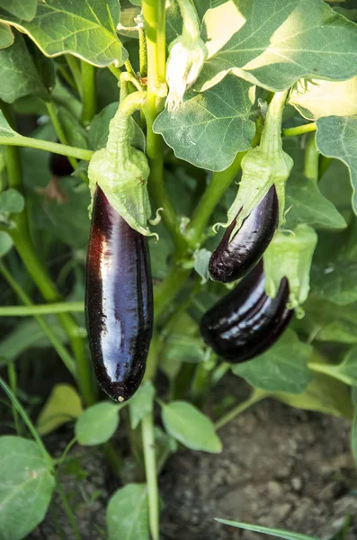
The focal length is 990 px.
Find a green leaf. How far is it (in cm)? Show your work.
Position in the image: (209, 125)
Edge pixels: (172, 148), (250, 101)
Apparent span = sqrt((250 - 172)^2 + (148 - 101)^2) = 91 px
Actual span ≈ 6.1 cm
Distance from the camera = focal length * actual span / apparent span = 990 * 6.1 / 91 = 66.4 cm
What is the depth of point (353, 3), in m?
0.785
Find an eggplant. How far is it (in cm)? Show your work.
Position in the image: (118, 301)
Edge pixels: (98, 186), (123, 400)
Apparent span = sqrt((123 - 98)^2 + (400 - 186)^2) = 215 px
Actual span ≈ 15.5 cm
Distance from the camera = focal length * actual span / apparent span = 990 * 15.5 / 215 = 71.4 cm
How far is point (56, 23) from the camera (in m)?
0.651
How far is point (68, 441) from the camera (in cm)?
102.9
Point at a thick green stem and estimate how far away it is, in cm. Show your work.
Position in the image: (211, 200)
Edge pixels: (190, 244), (239, 152)
Apparent span = sqrt((239 - 190)^2 + (244 - 152)^2) = 104 px
Actual span ≈ 7.9 cm
Distance from the camera = focal length * actual span / apparent span = 990 * 7.9 / 104 = 75.2 cm
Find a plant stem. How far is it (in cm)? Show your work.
Position in the image: (151, 472)
Edge pixels: (147, 414), (156, 539)
Apparent span = sqrt((156 - 147)^2 + (539 - 414)^2) = 125 px
Actual span ≈ 11.1 cm
Distance from the camera = focal length * actual span / apparent span = 990 * 11.1 / 125 = 87.9 cm
